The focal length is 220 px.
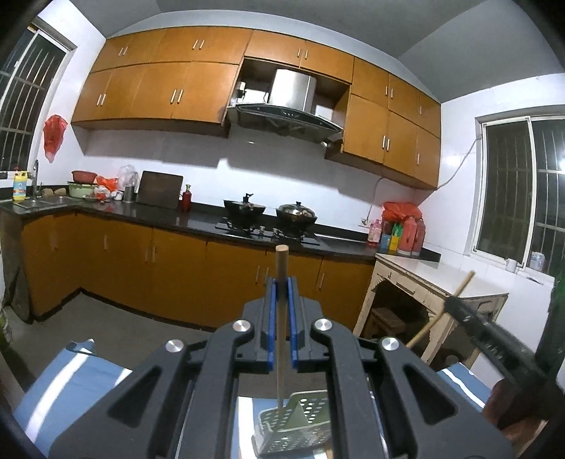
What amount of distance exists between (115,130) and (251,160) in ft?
4.92

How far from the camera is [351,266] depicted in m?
1.47

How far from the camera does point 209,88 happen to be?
1309 millimetres

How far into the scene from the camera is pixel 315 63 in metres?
1.39

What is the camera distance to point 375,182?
201.7 cm

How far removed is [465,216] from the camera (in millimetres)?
1360

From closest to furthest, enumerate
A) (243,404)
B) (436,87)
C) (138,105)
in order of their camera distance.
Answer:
(243,404), (138,105), (436,87)

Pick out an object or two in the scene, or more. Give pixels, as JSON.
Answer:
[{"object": "perforated green utensil holder", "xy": [300, 427]}, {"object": "wooden chopstick", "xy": [281, 317]}, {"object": "blue-and-white striped cloth", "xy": [71, 381]}]

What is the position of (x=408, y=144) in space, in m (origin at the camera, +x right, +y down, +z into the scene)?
(1.138, -0.775, 1.611)

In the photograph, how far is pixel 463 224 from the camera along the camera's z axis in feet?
4.52

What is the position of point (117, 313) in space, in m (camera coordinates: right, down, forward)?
(-1.278, 0.640, 1.227)

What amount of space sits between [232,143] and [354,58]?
1.39 m

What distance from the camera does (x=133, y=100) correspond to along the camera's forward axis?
121.7 centimetres

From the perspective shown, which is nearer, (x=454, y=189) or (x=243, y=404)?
(x=243, y=404)

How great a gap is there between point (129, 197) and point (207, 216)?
80.9cm

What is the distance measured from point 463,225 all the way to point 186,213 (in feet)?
7.74

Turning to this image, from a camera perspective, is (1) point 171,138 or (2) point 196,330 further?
(1) point 171,138

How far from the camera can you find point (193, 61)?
1237 mm
